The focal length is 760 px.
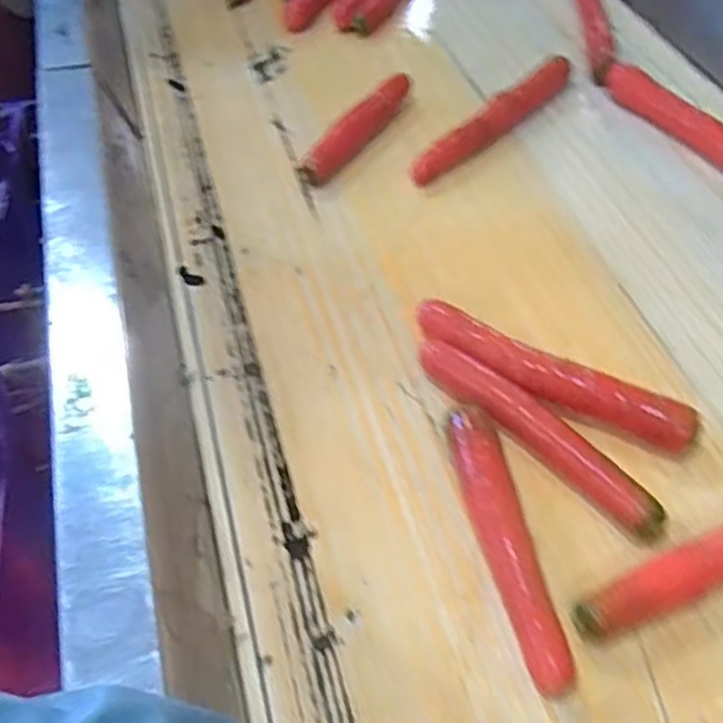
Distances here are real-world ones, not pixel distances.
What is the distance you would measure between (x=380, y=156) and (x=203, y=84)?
298 millimetres

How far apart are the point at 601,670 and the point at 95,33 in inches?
49.79

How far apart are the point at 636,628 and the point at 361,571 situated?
18.8 cm

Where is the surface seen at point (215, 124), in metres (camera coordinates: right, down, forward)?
(-0.182, -0.296, 0.947)

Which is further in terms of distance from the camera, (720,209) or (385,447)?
(720,209)

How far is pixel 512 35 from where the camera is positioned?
1025 millimetres

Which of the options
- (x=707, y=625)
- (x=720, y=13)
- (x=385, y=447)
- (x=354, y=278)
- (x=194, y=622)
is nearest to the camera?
(x=194, y=622)

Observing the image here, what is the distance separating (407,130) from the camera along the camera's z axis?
35.63 inches

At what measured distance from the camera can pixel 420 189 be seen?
32.42 inches

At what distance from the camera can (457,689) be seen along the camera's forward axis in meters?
0.490

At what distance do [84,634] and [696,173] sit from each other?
28.96 inches

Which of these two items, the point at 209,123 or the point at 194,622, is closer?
the point at 194,622

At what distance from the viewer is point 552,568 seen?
52.6cm

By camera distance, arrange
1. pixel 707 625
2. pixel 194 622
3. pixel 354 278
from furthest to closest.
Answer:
1. pixel 354 278
2. pixel 707 625
3. pixel 194 622

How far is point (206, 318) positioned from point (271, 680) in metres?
0.350

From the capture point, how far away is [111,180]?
2.265 ft

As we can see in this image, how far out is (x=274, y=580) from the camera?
21.55 inches

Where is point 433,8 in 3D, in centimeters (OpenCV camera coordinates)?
(10.1, -50.0, 108.8)

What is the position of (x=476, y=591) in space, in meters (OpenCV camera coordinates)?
(0.080, 0.160, 0.531)

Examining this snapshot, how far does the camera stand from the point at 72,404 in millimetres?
523

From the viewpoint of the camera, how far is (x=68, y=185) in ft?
2.238

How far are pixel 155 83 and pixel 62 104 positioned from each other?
0.238 meters
